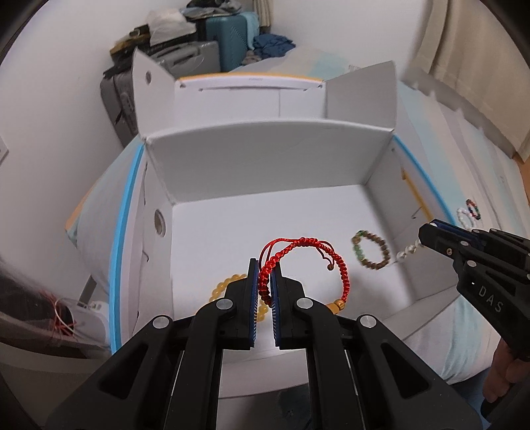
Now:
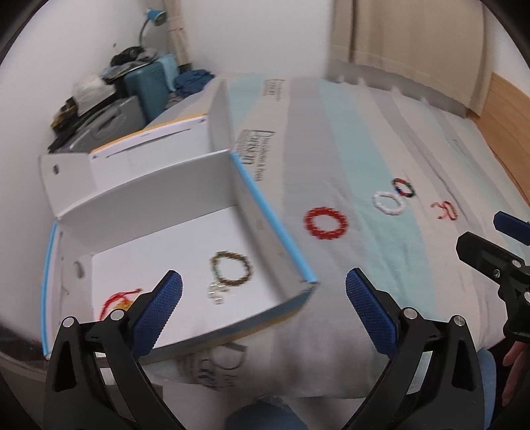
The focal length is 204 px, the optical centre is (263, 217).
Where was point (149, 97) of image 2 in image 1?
[229, 47]
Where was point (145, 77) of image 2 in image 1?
[229, 26]
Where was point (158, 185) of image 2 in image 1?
[319, 139]
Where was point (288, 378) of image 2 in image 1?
hidden
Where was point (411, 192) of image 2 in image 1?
[478, 215]
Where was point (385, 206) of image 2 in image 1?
[464, 221]
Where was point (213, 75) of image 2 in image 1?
[294, 45]
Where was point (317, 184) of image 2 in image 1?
hidden
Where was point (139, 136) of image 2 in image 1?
[247, 78]
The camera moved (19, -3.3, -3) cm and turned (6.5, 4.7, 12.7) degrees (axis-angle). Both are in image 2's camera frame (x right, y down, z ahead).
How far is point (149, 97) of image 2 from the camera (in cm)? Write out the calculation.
Match in image 1: (229, 47)
Lens distortion: too large to triangulate
Estimated depth ≈ 73.8 cm
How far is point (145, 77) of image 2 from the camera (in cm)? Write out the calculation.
Match in image 1: (229, 26)
Lens distortion: too large to triangulate
Estimated depth ≈ 66.1 cm
